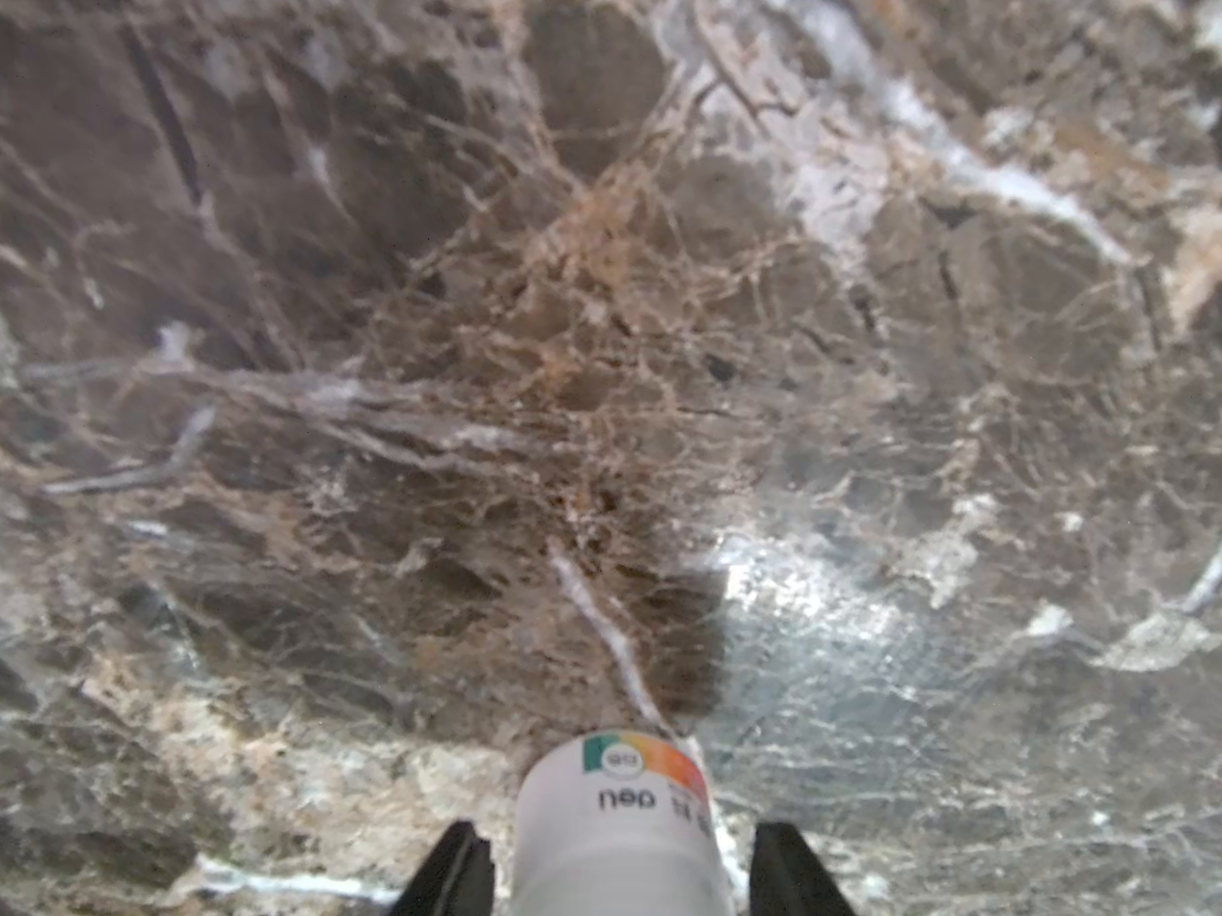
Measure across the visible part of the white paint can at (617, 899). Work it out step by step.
True size ≈ 3.1 cm
Endpoints: (512, 899), (730, 899)
Apparent size = 730 - 512 = 218 px
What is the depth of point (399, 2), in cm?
7.0
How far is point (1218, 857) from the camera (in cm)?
13.3
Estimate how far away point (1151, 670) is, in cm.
11.3
